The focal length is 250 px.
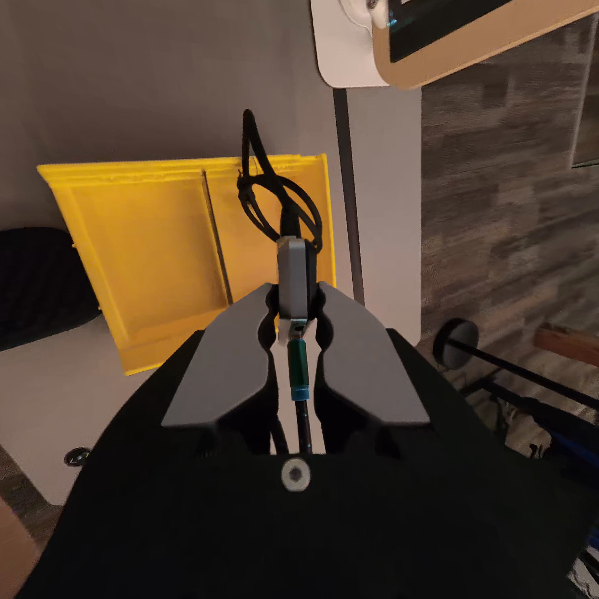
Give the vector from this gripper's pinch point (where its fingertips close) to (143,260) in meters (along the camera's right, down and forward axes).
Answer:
(-0.213, -0.048, 0.201)

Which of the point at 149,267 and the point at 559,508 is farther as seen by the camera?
the point at 559,508

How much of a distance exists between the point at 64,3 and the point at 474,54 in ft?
1.343

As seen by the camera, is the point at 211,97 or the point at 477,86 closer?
the point at 211,97

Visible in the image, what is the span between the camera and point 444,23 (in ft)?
0.750

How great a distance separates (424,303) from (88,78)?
5.656 ft

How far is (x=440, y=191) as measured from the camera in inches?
56.56

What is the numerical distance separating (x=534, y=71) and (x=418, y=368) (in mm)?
2388

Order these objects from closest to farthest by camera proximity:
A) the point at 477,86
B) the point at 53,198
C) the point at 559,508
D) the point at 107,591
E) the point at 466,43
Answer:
the point at 107,591 < the point at 466,43 < the point at 53,198 < the point at 559,508 < the point at 477,86

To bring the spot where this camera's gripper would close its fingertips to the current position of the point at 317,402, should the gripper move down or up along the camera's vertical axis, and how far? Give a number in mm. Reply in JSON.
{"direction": "down", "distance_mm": 37}

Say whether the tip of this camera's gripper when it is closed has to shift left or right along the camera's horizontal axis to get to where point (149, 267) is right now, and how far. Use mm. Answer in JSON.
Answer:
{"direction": "left", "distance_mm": 209}

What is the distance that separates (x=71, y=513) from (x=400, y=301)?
58.3cm

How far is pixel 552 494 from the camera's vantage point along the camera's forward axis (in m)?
0.773

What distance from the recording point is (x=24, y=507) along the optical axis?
3.359 ft

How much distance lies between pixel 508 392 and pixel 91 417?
2.537 m

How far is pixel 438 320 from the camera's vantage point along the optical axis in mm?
1724

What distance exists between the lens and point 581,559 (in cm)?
184.3

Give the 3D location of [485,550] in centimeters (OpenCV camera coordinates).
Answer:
(3.0, 4.1, 4.1)

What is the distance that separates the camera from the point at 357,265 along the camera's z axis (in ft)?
1.615

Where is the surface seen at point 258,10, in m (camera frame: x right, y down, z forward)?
(-0.052, -0.371, 0.323)

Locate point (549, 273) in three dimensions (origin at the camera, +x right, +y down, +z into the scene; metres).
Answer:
(2.128, -0.224, 2.139)

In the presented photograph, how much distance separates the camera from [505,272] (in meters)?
1.886

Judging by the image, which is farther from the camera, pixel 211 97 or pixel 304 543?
pixel 211 97

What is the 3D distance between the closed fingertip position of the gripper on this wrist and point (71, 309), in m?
0.333

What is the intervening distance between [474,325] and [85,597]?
7.056 feet

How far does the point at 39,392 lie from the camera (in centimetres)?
34.2

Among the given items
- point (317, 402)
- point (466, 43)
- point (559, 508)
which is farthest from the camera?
point (559, 508)
